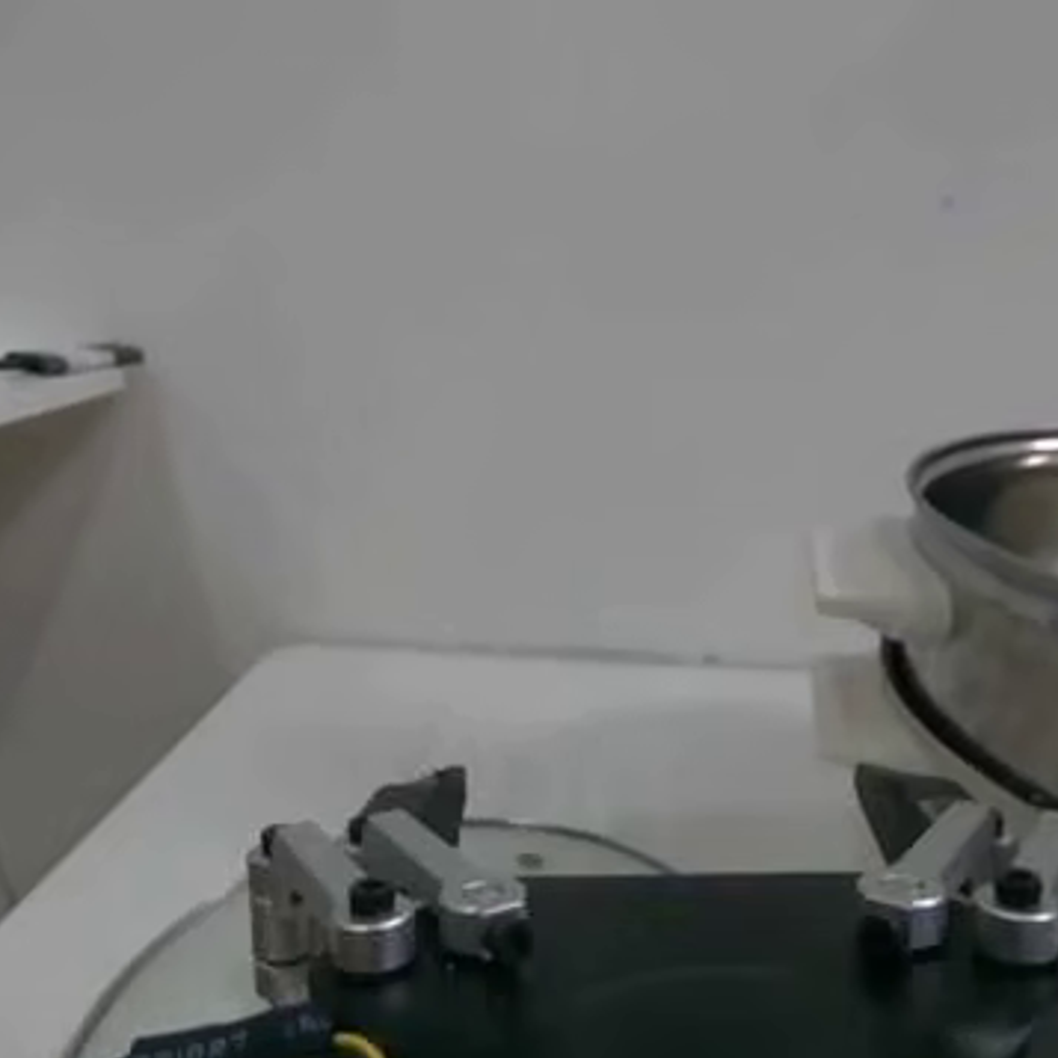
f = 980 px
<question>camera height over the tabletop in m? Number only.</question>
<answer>0.326</answer>
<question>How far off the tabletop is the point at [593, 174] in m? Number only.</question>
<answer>0.334</answer>
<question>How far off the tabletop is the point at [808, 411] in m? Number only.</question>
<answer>0.186</answer>
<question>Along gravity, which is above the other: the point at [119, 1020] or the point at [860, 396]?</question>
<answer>point at [860, 396]</answer>
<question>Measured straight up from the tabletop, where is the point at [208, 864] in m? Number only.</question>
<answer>0.000</answer>
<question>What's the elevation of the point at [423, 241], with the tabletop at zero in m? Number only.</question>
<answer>0.292</answer>
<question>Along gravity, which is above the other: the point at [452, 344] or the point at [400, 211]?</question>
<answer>point at [400, 211]</answer>
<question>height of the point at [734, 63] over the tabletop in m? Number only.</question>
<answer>0.398</answer>
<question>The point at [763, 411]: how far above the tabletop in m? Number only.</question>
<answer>0.185</answer>
